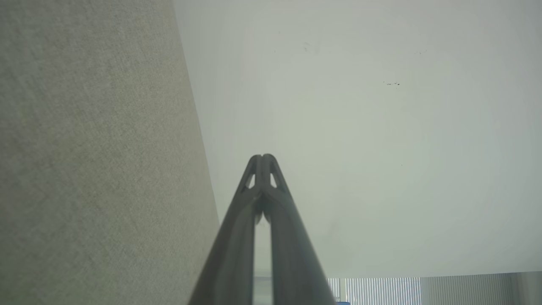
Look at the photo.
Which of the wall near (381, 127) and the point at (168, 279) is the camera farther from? The more distant is the wall near (381, 127).
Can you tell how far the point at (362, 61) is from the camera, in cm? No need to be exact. Maybe 53 centimetres.
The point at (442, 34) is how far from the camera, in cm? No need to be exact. The camera is 48 centimetres from the point at (442, 34).
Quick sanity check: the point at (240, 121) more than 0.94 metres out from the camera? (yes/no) no
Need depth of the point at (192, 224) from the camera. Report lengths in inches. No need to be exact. 14 inches.
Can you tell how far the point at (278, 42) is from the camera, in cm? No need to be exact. Depth: 52 centimetres.
